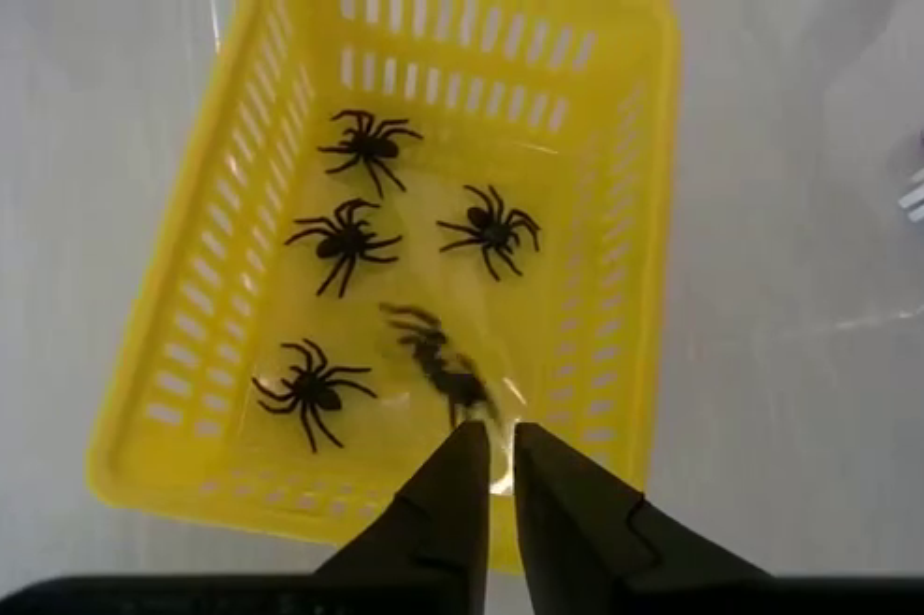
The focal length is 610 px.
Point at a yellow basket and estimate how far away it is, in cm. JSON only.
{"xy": [189, 356], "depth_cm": 14.3}
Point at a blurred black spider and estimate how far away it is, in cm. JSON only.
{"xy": [438, 365], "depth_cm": 18.3}
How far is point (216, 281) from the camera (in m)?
0.151
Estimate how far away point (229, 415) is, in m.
0.165
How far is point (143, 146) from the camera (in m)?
0.193
